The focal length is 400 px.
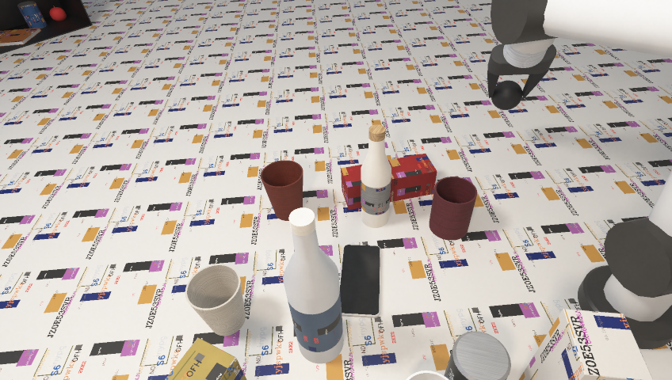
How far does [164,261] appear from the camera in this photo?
31.73 inches

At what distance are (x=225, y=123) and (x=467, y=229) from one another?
76.1 centimetres

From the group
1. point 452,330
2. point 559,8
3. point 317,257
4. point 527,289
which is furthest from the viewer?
point 527,289

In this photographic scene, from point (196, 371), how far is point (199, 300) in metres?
0.20

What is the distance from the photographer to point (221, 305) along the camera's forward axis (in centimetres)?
60.3

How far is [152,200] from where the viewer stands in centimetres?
94.5

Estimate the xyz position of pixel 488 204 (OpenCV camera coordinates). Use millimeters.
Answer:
(339, 33, 880)

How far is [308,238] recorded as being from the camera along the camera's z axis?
1.534ft

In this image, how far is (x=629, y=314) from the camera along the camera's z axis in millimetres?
625

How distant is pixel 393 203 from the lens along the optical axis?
89.7 centimetres

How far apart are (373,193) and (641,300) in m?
0.46

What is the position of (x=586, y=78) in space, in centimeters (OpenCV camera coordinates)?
(81.0, -36.0, 127.7)

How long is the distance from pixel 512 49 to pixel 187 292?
705 millimetres

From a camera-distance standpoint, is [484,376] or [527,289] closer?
[484,376]

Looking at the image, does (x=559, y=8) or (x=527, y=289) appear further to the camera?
(x=527, y=289)

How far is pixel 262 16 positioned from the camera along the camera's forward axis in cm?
187.7

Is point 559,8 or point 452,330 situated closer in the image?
point 559,8

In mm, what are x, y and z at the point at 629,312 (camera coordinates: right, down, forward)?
(462, 193, 623)

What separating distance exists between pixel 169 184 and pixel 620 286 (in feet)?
3.11

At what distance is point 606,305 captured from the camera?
2.125 ft

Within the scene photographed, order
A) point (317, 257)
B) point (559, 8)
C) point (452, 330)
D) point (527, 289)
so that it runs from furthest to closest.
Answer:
point (527, 289) → point (452, 330) → point (559, 8) → point (317, 257)

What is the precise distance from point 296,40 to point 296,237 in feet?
4.43

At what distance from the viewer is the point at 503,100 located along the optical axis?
89.0cm
